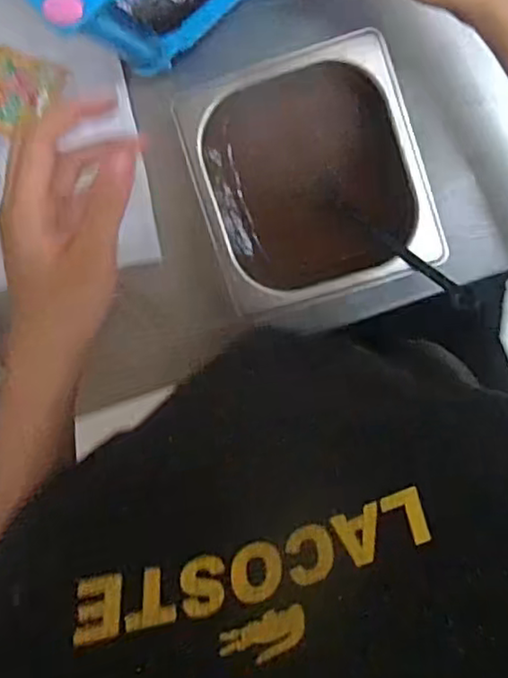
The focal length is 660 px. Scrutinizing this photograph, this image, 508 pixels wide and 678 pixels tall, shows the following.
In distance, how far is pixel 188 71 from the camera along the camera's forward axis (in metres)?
0.53

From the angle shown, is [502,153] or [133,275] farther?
[133,275]

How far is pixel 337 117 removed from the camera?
0.50 meters

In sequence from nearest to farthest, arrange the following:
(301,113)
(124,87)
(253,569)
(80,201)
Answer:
(253,569) → (80,201) → (301,113) → (124,87)

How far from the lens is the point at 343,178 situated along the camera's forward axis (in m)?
0.52

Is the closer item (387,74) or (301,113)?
(387,74)

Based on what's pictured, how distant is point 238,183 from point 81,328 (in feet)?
0.78

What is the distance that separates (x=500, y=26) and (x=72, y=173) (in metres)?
0.26

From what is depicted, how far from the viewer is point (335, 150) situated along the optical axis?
1.676 ft

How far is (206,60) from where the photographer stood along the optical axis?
53.4cm

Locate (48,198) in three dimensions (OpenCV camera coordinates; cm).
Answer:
(-9.8, -6.8, 31.8)

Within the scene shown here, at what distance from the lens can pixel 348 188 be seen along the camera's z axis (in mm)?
517

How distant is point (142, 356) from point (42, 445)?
0.907 ft

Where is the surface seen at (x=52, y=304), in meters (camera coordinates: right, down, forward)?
(-0.096, -0.018, 0.326)

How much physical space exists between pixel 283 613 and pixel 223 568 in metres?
0.03

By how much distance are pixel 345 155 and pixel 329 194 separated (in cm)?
3.4

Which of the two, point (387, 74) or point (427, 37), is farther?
point (427, 37)

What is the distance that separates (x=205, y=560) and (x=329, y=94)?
0.37m

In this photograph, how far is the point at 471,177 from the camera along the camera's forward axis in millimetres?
546

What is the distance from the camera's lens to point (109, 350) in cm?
59.8

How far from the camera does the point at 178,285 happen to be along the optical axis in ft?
1.96

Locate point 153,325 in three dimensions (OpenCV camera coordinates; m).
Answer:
(-0.090, -0.014, 0.605)

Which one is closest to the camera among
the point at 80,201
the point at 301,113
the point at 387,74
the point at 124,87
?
the point at 80,201
